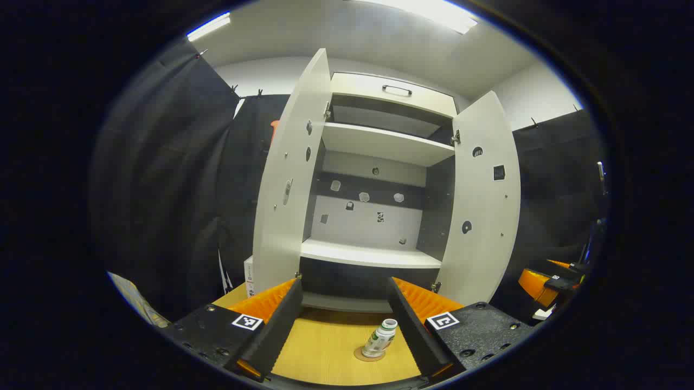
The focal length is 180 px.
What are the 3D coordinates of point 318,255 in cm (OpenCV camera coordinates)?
(-8.1, 19.1, 46.6)

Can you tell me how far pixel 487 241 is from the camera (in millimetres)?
304

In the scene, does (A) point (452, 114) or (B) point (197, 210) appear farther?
(B) point (197, 210)

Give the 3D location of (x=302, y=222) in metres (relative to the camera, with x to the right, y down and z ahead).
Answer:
(-0.118, 0.077, 0.444)

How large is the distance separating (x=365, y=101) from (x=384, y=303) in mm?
852

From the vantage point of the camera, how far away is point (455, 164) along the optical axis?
20.47 inches

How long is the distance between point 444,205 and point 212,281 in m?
1.400

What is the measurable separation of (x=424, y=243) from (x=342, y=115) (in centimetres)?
74.0

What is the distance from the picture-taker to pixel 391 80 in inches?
21.31

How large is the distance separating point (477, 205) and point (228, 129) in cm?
141.5

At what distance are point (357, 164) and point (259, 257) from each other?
2.096ft

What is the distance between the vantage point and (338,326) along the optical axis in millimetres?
459

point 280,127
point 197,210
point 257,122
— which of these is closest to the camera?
point 280,127

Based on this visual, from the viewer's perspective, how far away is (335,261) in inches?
18.12

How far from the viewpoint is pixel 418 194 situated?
0.775m

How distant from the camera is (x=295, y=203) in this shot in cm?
37.1

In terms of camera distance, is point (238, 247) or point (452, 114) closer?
point (452, 114)

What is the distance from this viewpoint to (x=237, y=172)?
3.080ft

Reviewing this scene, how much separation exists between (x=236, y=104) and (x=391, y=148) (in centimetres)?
120.4

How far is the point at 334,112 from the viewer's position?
0.691 metres

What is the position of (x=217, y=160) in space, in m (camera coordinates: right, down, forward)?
(-0.826, -0.266, 0.856)

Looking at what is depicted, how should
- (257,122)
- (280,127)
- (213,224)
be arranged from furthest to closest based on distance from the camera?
(257,122) → (213,224) → (280,127)

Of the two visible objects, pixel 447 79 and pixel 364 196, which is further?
pixel 447 79
